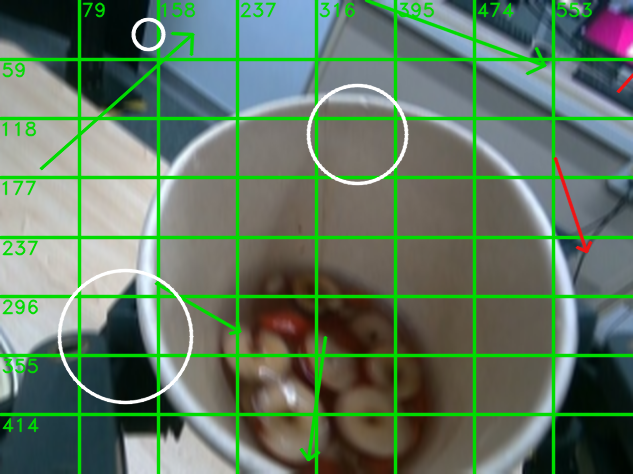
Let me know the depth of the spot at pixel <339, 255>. 0.14 m.
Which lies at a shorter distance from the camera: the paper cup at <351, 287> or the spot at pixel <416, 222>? The spot at pixel <416, 222>.
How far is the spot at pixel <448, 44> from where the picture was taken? 1.22 m.
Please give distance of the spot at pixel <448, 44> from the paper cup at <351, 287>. 1.26 m.
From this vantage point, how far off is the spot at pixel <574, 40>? 1.46 m.
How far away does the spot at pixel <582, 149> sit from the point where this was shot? 1.18 m.
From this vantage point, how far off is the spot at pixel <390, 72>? 1.35 m.
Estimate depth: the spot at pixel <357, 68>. 1.40 m.
